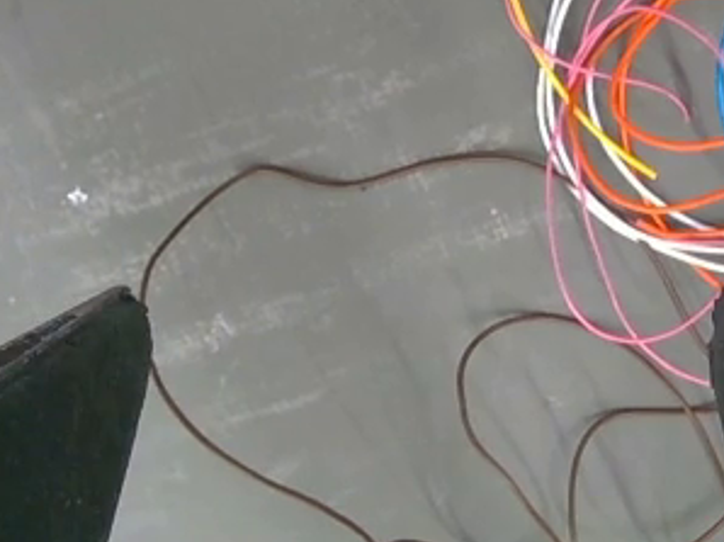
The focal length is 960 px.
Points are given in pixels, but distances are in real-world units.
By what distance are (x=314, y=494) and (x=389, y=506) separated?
0.088 feet

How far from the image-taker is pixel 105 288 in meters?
0.327

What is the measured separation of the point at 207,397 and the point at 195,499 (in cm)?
4.3

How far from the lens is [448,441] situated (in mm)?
326

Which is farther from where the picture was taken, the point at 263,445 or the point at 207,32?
the point at 263,445

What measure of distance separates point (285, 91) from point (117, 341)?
0.163 meters

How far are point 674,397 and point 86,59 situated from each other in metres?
0.213

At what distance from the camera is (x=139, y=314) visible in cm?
14.7

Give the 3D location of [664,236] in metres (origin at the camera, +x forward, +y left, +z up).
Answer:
(0.275, -0.089, 0.010)

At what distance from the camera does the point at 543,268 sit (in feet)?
0.963

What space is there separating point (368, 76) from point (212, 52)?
0.048 meters

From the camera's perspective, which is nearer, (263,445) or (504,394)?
(504,394)

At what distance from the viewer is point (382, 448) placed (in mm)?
332

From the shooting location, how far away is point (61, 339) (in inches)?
4.72

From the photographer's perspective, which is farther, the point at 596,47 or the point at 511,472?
the point at 511,472

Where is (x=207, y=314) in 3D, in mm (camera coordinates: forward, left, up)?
(324, 50, -14)

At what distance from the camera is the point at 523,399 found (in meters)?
0.314

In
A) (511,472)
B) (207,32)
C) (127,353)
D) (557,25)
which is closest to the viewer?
(127,353)

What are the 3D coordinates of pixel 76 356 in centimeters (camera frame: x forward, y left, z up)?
(12.3, 3.5, -1.0)

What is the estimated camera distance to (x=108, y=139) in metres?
0.305

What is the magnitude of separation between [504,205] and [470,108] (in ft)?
0.105

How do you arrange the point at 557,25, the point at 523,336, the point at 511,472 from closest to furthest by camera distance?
the point at 557,25
the point at 523,336
the point at 511,472

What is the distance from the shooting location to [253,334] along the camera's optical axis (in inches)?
12.74
